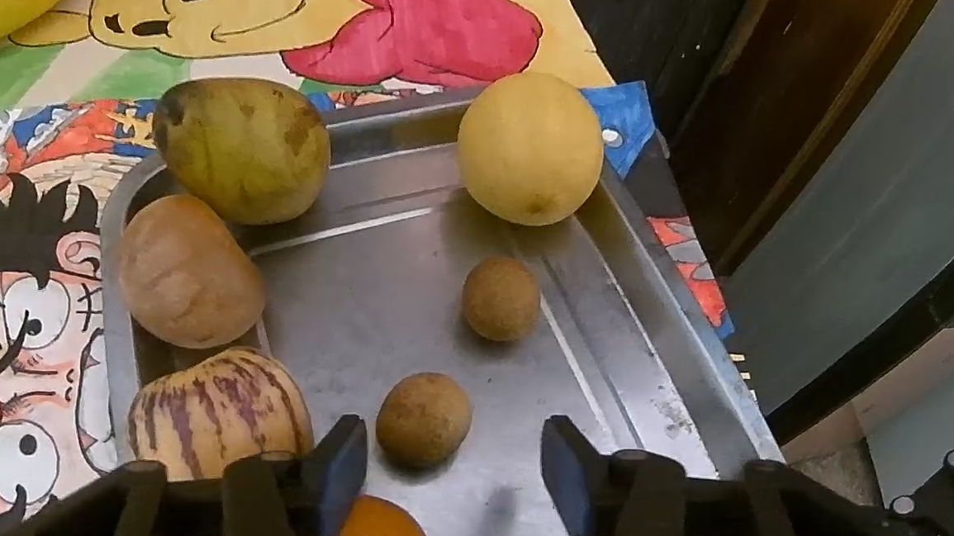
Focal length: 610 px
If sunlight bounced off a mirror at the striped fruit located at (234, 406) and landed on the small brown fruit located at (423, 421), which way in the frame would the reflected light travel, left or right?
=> right
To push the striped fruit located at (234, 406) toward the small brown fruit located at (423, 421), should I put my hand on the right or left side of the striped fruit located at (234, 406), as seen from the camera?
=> left
